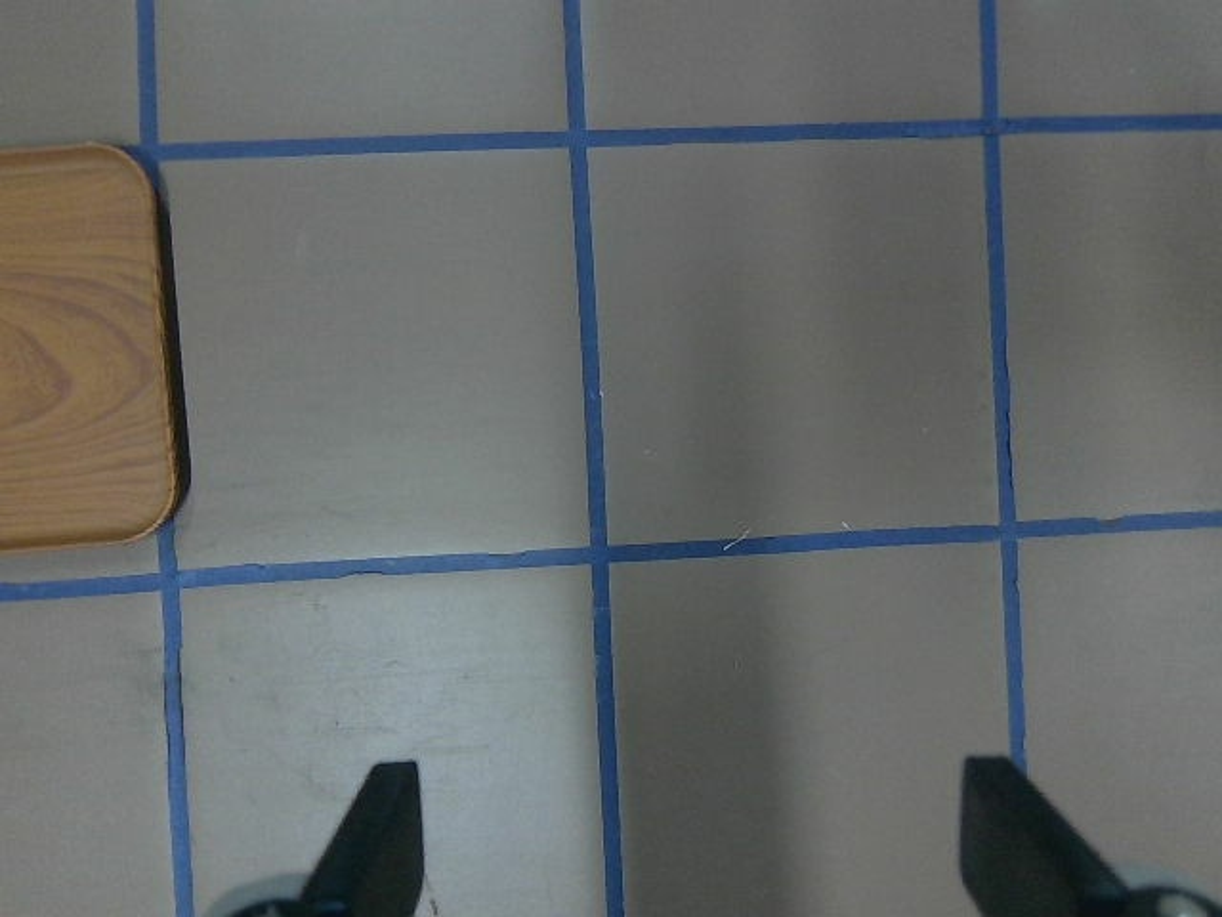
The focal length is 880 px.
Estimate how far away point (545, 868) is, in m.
0.506
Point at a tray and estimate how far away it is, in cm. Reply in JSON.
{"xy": [77, 344], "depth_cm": 49.2}
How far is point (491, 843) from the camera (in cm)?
50.5
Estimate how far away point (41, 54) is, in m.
0.495
